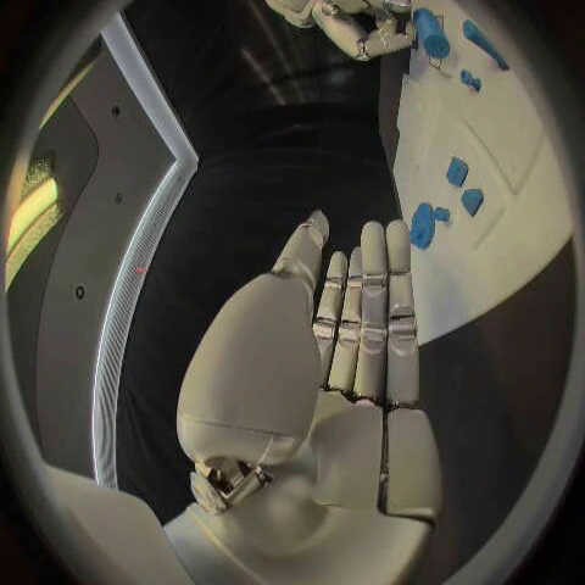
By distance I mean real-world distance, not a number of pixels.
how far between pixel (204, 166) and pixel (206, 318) roughly 1.522 metres
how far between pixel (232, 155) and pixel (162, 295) roughly 1.226 metres
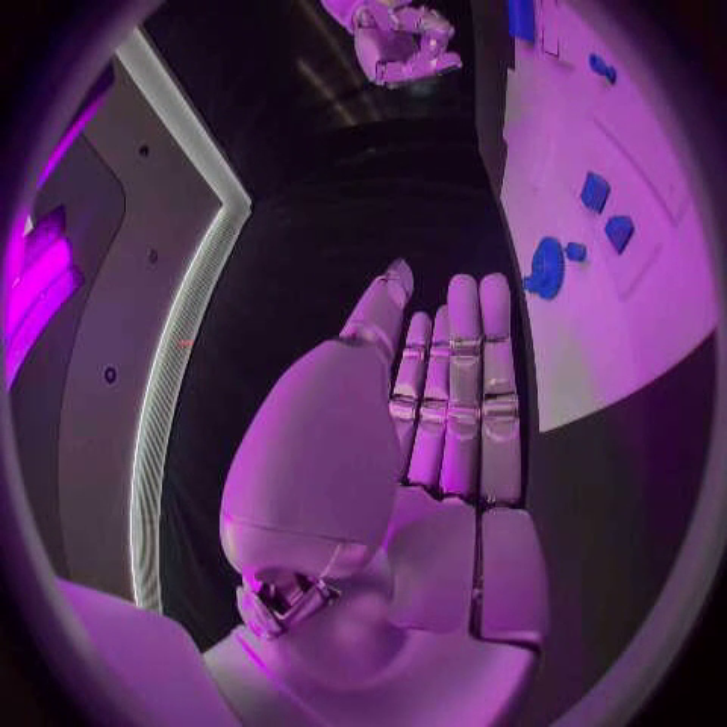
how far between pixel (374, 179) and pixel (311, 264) roughly 0.602 metres
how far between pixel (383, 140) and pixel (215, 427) roughly 1.713 metres
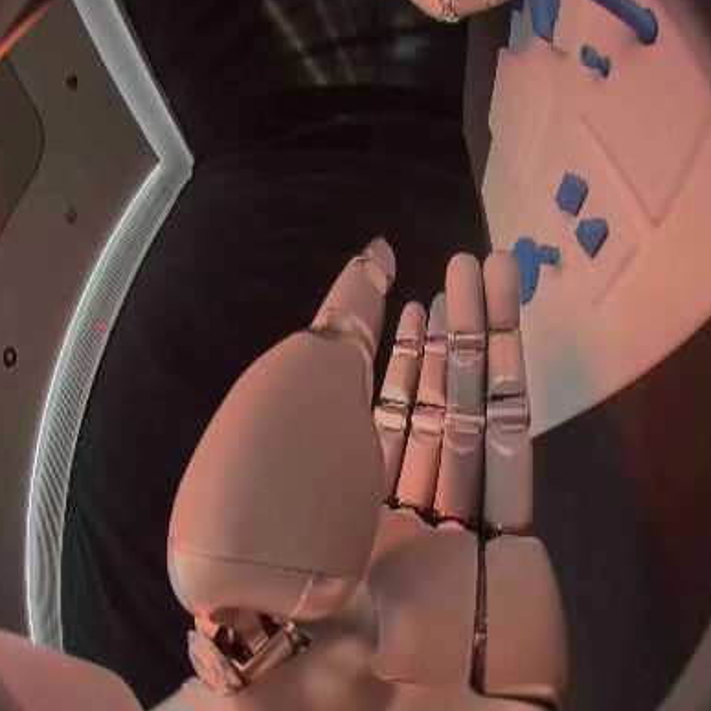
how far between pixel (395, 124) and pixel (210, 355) roughly 1.317 metres
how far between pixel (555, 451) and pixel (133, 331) roughly 1.615 metres
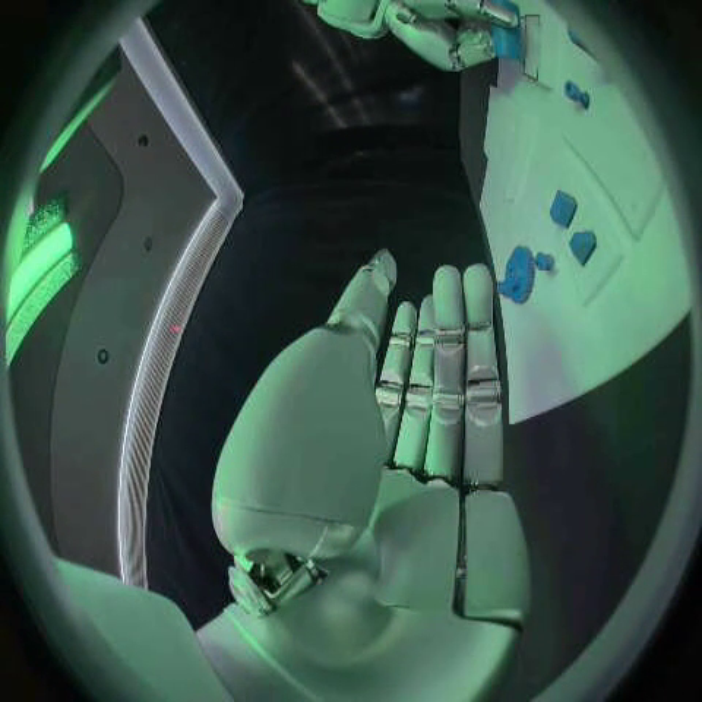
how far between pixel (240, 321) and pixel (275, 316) roughly 0.271 metres
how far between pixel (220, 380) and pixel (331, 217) roughly 0.975 metres
